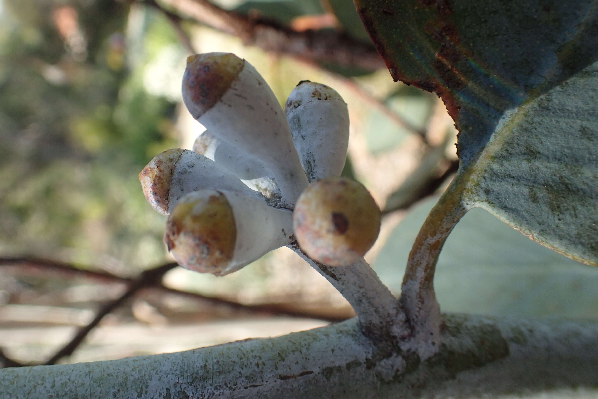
longest dimension the white waxy flower bud at pixel (244,116) Answer: 1.3 centimetres
Please work out how wide the white waxy flower bud at pixel (244,116) is. Answer: 0.6 centimetres
